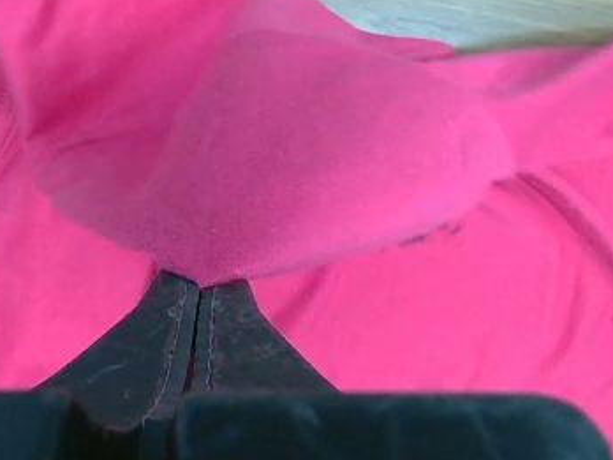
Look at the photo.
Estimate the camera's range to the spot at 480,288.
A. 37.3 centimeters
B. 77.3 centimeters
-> A. 37.3 centimeters
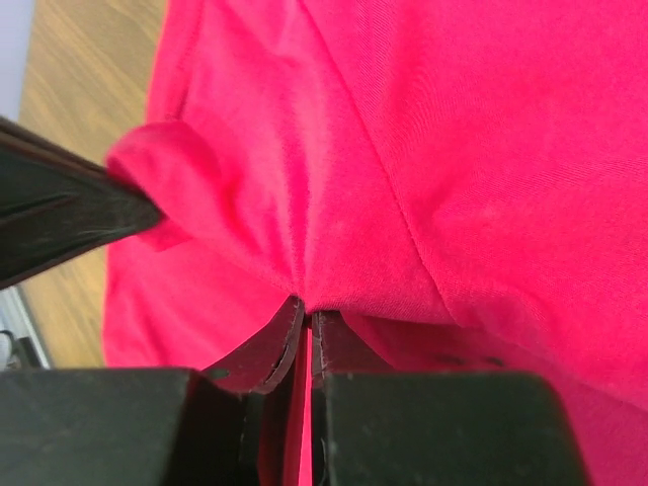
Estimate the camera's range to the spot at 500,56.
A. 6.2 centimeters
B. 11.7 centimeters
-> B. 11.7 centimeters
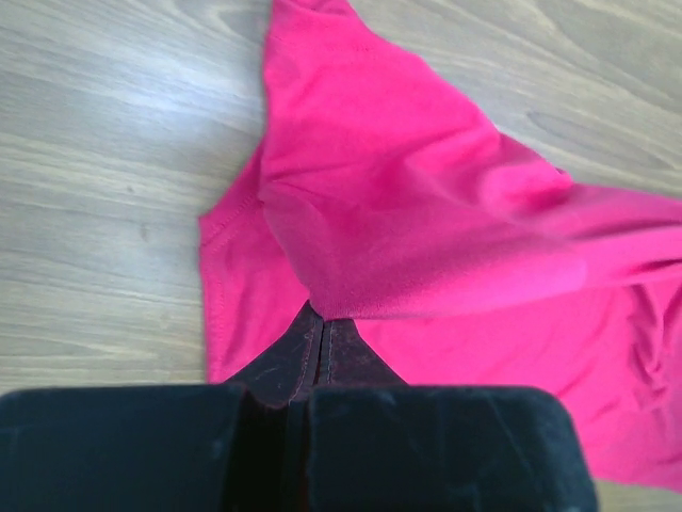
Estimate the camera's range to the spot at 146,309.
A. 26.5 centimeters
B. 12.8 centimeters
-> A. 26.5 centimeters
